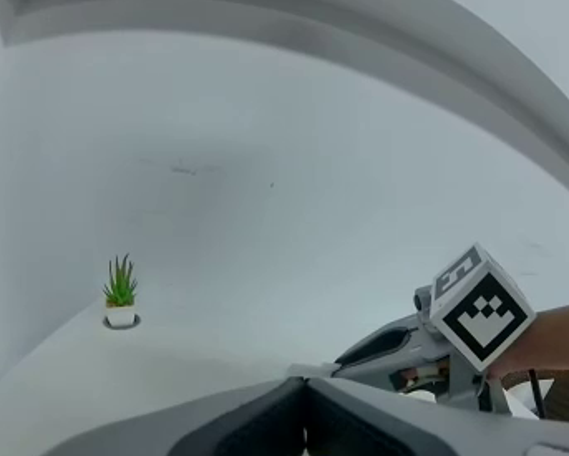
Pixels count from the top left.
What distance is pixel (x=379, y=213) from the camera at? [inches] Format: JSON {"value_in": 21.4}
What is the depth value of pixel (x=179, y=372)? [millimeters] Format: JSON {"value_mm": 311}
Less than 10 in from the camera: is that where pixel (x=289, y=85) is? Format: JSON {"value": false}
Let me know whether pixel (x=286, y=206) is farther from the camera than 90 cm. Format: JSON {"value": false}
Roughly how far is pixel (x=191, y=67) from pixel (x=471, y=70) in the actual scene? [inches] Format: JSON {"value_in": 28.0}
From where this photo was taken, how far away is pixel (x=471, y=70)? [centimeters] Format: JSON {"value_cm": 53.7}
